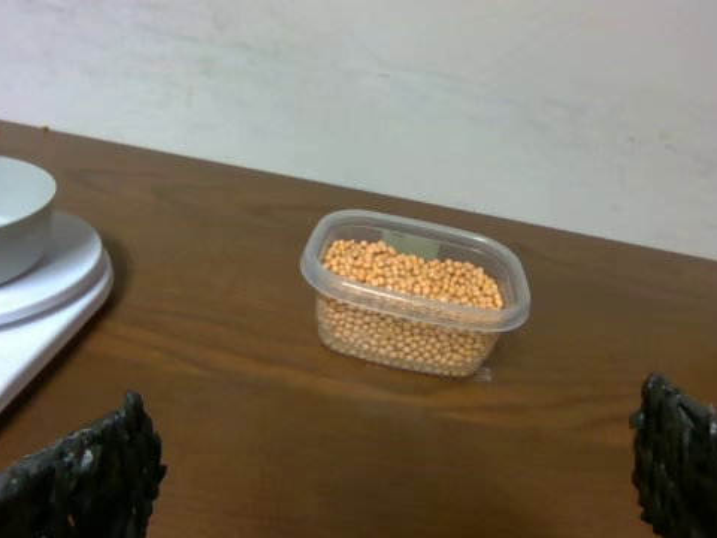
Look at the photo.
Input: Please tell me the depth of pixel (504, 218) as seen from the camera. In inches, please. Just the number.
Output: 24.1
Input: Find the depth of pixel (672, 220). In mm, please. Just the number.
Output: 589
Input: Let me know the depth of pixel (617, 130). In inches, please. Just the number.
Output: 21.3
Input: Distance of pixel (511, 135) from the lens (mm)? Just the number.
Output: 559
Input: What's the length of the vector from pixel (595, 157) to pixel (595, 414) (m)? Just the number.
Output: 0.341
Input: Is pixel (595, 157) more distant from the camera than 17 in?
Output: yes
